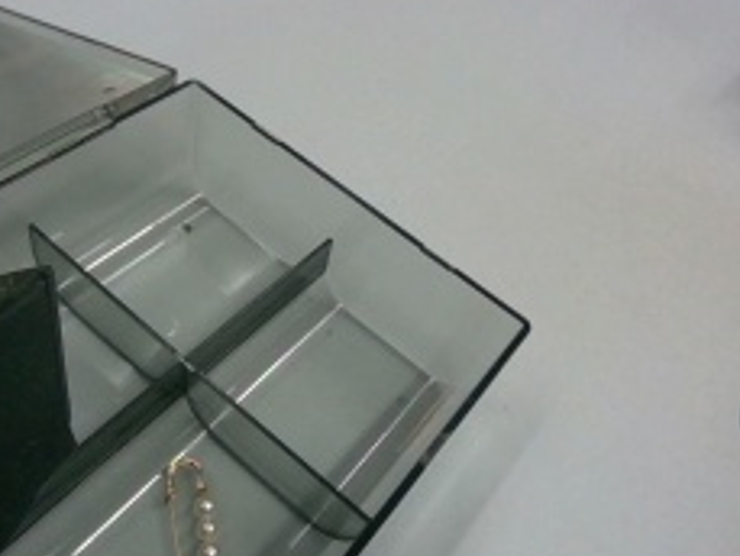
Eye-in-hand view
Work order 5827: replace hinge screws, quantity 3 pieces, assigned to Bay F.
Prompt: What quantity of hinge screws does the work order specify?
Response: The work order specifies 3 pieces.

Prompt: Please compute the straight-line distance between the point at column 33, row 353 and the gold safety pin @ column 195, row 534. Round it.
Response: 4 in

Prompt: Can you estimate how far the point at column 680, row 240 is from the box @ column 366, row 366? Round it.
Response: 6 in

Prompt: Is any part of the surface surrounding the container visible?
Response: Yes, a plain pale surface is visible around it.

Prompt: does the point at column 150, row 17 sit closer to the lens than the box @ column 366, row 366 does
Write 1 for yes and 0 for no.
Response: 0

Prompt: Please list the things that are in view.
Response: Clear divided box, lid, beaded gold pin, dark object, pale surface.

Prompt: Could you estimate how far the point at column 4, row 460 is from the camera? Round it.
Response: 3 in

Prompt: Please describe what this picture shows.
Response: The picture shows an open, transparent grey-green box with crossed dividers on a pale surface, holding a gold pin with pearl-like beads and a dark object at the left edge.

